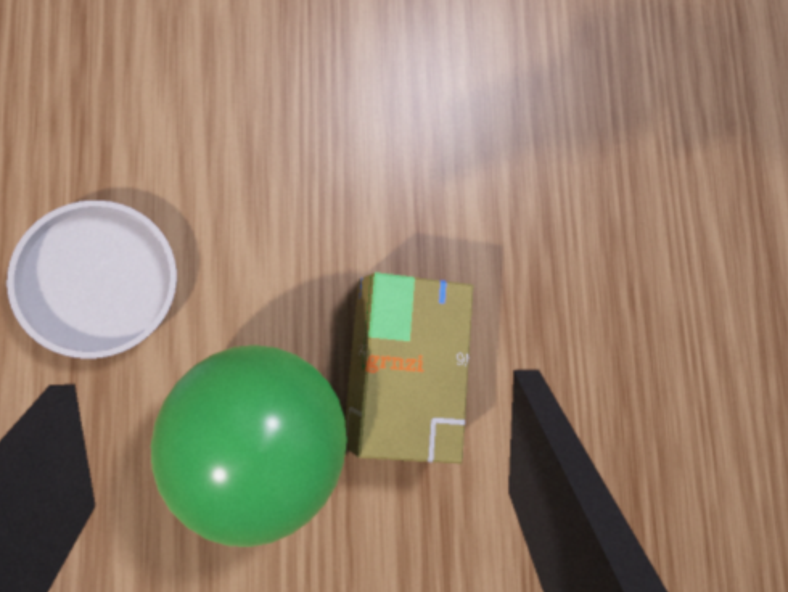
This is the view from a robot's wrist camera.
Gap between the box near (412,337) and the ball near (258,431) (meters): 0.006 m
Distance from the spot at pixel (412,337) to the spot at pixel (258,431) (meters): 0.065 m
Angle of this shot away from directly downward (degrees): 16°
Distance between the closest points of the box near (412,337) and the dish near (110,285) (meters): 0.063 m
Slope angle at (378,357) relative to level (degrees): 1°
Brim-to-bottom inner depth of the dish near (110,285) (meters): 0.007 m
